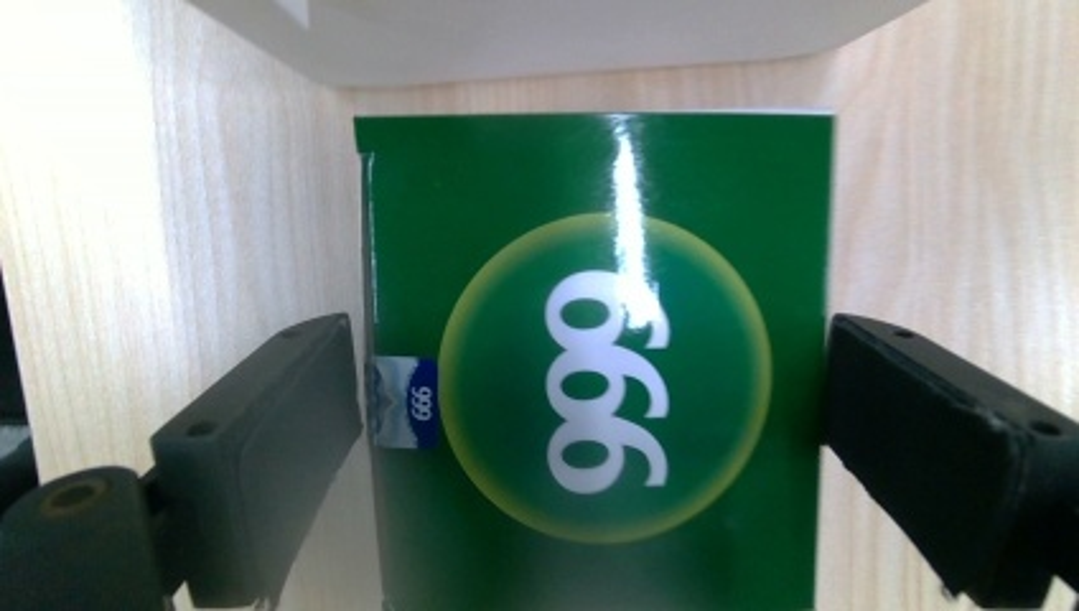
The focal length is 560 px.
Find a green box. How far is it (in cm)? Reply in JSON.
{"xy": [596, 245], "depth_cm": 7.9}
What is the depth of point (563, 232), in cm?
7.9
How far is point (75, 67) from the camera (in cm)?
15.7
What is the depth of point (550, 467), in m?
0.08
